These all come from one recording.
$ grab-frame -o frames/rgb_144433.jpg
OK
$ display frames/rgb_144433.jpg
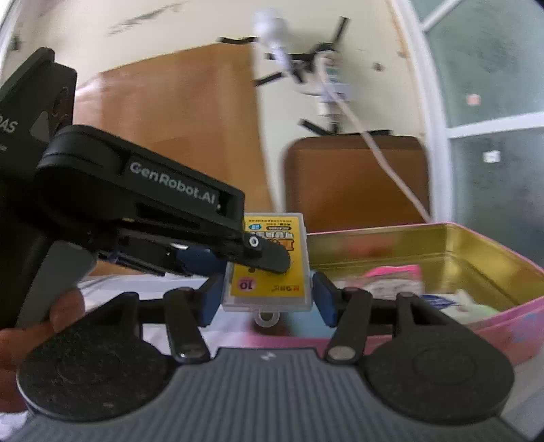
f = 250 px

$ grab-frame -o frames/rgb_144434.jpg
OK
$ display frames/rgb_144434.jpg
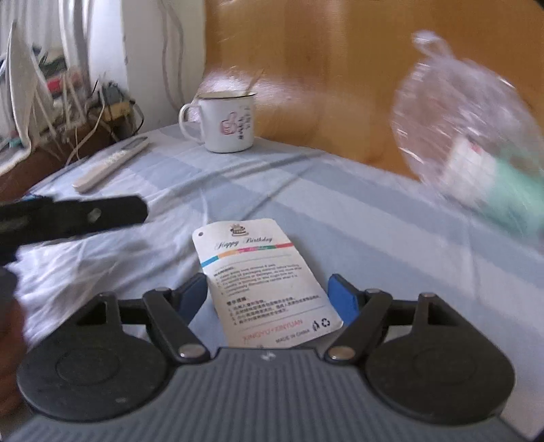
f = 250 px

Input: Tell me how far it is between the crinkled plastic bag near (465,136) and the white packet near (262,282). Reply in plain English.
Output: The direct distance between the crinkled plastic bag near (465,136) and the white packet near (262,282) works out to 0.293 metres.
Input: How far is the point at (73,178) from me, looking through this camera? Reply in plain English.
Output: The point at (73,178) is at a depth of 0.332 metres.
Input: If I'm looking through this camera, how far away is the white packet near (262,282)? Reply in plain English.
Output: The photo places the white packet near (262,282) at a depth of 0.143 metres.
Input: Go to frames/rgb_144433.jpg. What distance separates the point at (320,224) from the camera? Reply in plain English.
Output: By my estimate, the point at (320,224) is 0.553 metres from the camera.
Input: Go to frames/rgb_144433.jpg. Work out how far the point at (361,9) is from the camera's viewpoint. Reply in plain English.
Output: In camera coordinates, the point at (361,9) has a depth of 0.475 metres.
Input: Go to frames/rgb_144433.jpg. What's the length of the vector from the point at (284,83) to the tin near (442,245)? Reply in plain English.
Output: The tin near (442,245) lies at a distance from the point at (284,83) of about 0.479 metres.
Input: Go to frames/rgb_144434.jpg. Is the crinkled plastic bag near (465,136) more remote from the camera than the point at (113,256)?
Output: yes
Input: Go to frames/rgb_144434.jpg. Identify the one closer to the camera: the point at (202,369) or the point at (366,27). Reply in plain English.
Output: Comparing how far the point at (202,369) and the point at (366,27) are from the camera, the nearer is the point at (202,369).
